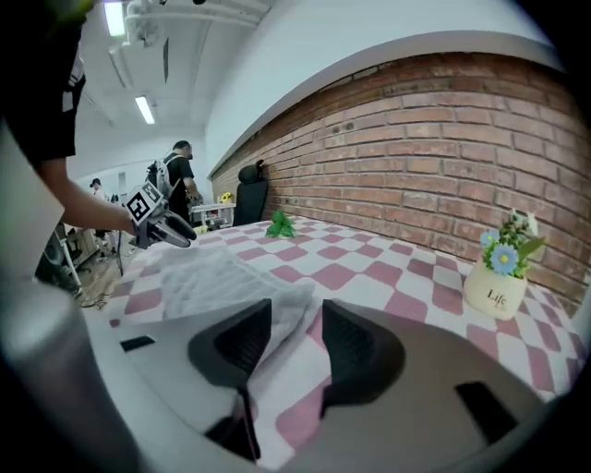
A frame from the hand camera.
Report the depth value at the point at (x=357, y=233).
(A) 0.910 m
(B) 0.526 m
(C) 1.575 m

B

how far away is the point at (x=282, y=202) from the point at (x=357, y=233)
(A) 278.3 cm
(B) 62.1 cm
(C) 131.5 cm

B

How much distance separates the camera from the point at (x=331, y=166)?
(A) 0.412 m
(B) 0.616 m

B

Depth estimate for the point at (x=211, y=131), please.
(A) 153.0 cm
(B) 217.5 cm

B

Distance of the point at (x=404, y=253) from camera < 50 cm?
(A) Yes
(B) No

A

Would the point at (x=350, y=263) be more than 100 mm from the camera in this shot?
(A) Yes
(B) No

A

